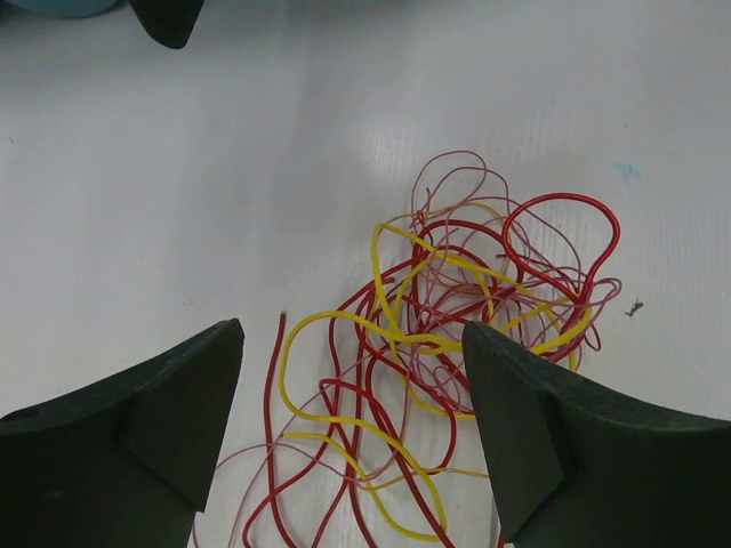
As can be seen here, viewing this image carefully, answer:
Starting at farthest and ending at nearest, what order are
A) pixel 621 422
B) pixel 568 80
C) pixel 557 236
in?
pixel 568 80
pixel 557 236
pixel 621 422

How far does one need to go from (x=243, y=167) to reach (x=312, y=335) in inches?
4.84

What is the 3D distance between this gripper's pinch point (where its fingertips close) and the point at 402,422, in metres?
0.124

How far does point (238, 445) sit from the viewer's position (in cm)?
26.1

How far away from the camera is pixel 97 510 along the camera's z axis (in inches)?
2.80

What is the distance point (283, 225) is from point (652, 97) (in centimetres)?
24.7

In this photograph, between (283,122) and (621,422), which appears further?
(283,122)

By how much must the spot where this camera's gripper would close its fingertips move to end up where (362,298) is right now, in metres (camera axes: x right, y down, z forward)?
(0.002, -0.005, 0.121)

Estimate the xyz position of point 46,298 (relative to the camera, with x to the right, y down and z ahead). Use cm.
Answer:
(-21.5, 1.2, 29.5)

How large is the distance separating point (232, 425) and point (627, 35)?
1.153ft

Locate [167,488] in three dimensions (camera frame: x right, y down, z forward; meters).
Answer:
(-0.043, 0.044, 0.095)

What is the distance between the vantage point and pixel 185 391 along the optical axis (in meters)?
0.104

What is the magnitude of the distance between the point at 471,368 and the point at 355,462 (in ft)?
0.447

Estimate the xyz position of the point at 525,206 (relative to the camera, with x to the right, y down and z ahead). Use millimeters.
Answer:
(95, -45, 270)

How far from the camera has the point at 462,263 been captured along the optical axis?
0.262 m

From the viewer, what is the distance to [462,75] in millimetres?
295

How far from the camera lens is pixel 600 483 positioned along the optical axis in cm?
6.2

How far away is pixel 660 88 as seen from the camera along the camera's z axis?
0.279 m

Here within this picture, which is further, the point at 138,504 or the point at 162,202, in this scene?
the point at 162,202

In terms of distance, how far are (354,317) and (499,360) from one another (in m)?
0.139

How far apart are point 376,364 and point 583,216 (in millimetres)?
152

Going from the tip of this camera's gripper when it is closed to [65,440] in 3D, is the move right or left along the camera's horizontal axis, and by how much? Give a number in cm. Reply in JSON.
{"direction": "left", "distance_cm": 3.8}

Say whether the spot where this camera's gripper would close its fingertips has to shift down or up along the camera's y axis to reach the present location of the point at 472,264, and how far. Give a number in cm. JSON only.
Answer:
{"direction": "up", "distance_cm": 2.6}

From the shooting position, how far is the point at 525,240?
26.8 centimetres

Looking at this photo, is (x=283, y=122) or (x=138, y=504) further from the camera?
(x=283, y=122)

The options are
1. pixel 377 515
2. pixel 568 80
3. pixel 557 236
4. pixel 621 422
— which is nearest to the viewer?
pixel 621 422

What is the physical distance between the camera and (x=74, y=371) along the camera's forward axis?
0.925 ft
